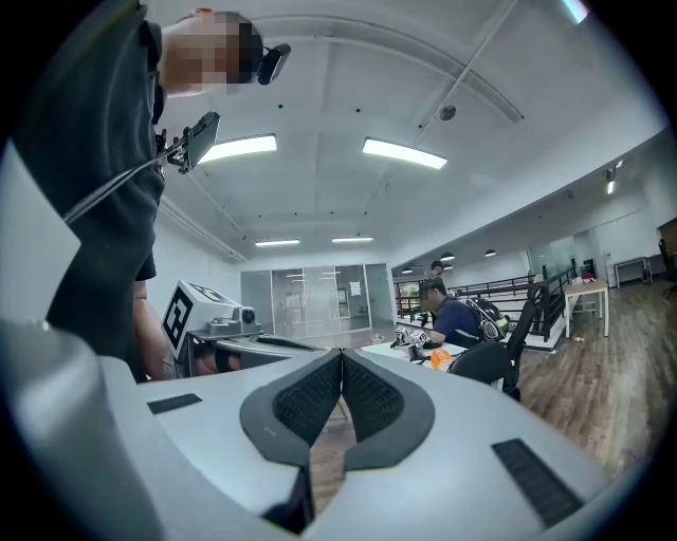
Operator: Along the viewing direction, how far away is the spot at 379,193?
Robot: 3.79 m
Operator: depth of the spot at 308,187
Robot: 3.36 m
Operator: Distance of the spot at 243,293 from the lens?
Robot: 4.74 m
Operator: Depth estimate for the spot at 378,277, please.
Robot: 5.73 m
Operator: The spot at 341,131 — depth?
Robot: 2.04 m
Operator: I'm checking: the spot at 481,198 further than 4 m from the camera? (yes/no)
Robot: No
Operator: Depth of the spot at 258,221 from the viewer?
Robot: 4.41 m
